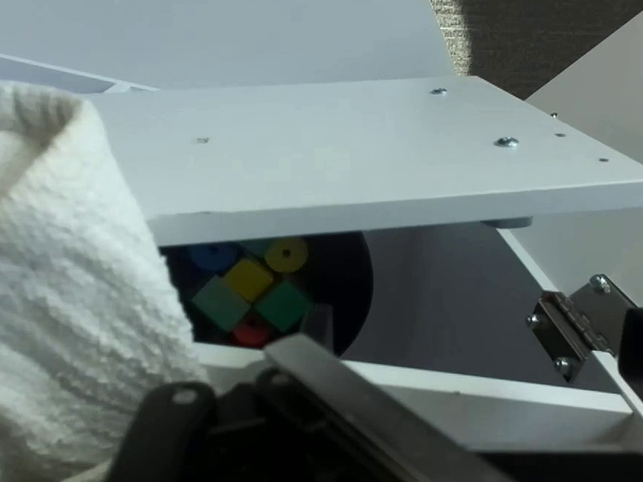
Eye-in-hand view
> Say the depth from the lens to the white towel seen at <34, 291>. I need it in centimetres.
approx. 12.7 centimetres
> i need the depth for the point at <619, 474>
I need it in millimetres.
approx. 83 millimetres
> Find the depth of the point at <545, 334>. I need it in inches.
approx. 9.4 inches
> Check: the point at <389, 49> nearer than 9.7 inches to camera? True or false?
false
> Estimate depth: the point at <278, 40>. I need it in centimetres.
approx. 45.1 centimetres
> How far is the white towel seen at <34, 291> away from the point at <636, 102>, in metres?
approx. 0.338 metres
